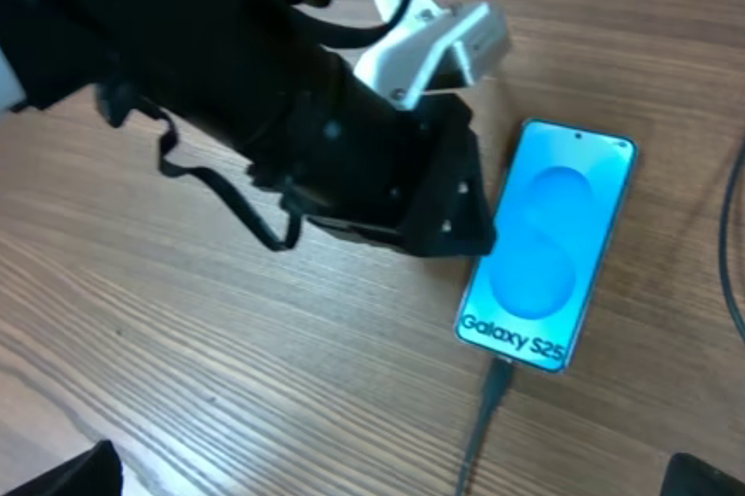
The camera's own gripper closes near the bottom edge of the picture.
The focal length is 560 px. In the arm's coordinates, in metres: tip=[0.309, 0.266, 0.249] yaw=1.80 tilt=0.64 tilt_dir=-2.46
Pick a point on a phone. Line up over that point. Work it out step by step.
Phone: pixel (528, 292)
Spot straight below the gripper: (522, 388)
Offset right in the image ≈ 0.005 m
Offset up in the image ≈ 0.057 m
Image right, in the arm's axes = (cos(yaw), sin(yaw)) = (cos(1.80), sin(1.80)) = (-0.227, 0.974)
Image up, in the arm's axes = (-sin(yaw), cos(yaw)) = (-0.974, -0.227)
Move = offset right * image right + offset up * image up = 0.005 * (-0.227, 0.974) + 0.057 * (-0.974, -0.227) = (-0.057, -0.008) m
Goal = tip + move = (0.309, 0.266) + (-0.057, -0.008) = (0.252, 0.258) m
Length of the move = sqrt((-0.057)^2 + (-0.008)^2) = 0.058 m
Lined up before moving (within 0.02 m)? 0.058 >= 0.02, so no
